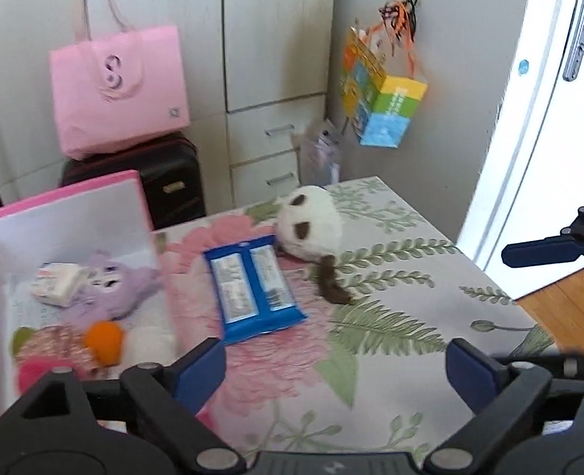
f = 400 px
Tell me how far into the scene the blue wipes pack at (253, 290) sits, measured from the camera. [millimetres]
Approximately 390 mm.
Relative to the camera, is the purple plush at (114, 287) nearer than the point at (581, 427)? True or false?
False.
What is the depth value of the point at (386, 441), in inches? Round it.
Approximately 11 in.
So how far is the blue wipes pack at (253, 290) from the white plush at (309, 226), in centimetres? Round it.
Approximately 9 cm.
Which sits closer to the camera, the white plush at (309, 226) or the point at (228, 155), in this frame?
The white plush at (309, 226).
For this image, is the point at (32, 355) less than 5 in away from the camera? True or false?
False.
